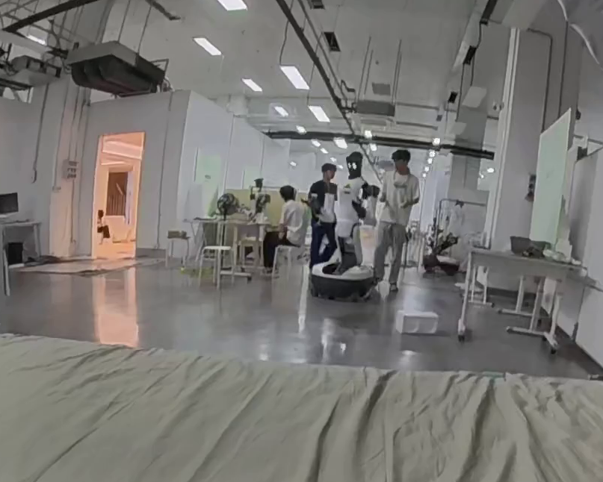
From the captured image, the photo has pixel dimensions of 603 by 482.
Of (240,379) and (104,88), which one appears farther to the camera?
(104,88)

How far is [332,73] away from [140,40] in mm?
3613

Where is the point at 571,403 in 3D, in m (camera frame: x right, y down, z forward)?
(0.561, 0.323, 0.712)

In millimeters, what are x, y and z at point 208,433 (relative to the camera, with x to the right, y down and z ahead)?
(-157, 284, 606)

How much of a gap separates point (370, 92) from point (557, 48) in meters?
3.595

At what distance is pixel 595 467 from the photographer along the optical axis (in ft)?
1.504

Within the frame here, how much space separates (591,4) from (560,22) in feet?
19.751

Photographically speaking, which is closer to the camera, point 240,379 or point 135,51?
point 240,379

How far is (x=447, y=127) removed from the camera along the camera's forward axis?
24.383 ft

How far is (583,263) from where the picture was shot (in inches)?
119.06

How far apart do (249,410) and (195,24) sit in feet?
25.679

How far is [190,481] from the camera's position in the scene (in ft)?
1.554

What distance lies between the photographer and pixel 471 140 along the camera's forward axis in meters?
7.201

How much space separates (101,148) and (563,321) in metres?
7.725

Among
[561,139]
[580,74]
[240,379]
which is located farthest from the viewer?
[580,74]

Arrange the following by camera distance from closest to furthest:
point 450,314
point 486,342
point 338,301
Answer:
1. point 486,342
2. point 450,314
3. point 338,301

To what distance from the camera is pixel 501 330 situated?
344.7 cm

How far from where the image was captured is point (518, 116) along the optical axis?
545.2 cm

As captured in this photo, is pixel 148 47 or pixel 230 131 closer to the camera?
pixel 148 47

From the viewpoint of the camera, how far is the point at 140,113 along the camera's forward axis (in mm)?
7366

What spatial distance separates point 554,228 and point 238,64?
6.672 m

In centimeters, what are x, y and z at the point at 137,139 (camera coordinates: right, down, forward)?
(-298.1, -193.4, 745.9)

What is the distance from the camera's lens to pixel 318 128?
26.850ft
